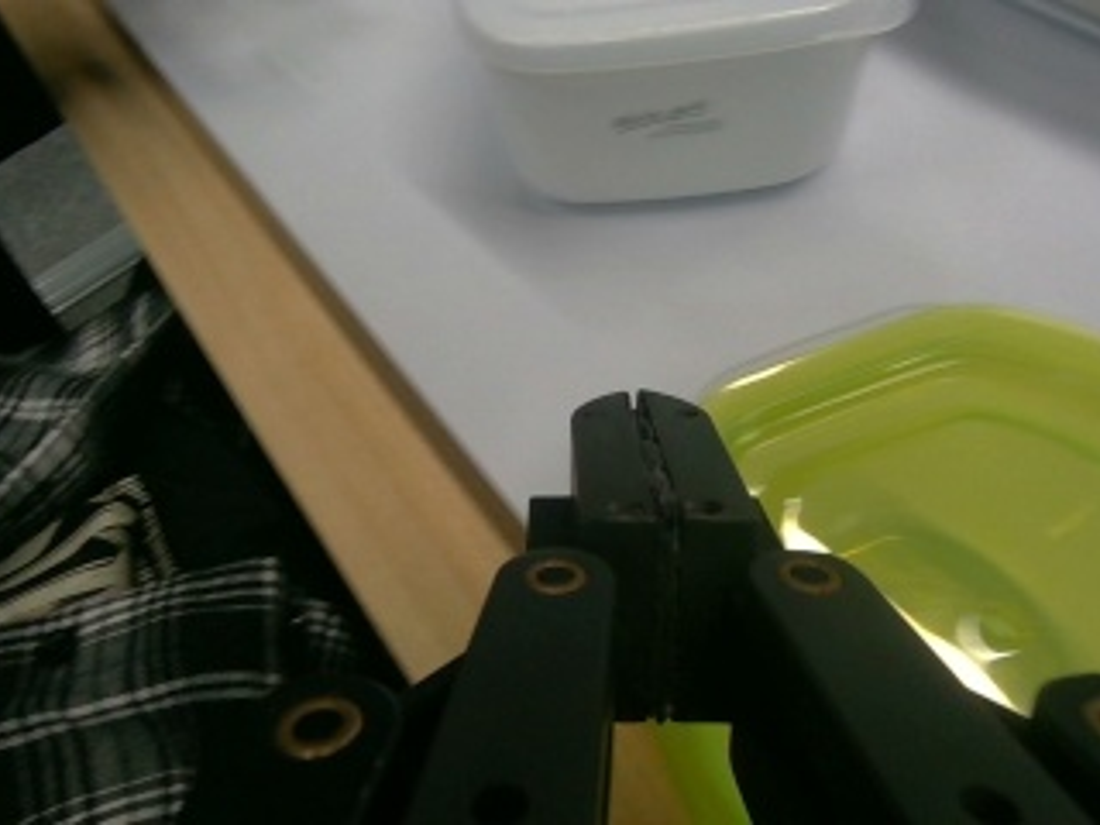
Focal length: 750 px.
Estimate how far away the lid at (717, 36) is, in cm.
18.6
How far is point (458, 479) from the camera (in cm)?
21.6
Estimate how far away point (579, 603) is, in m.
0.068
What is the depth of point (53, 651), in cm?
22.6
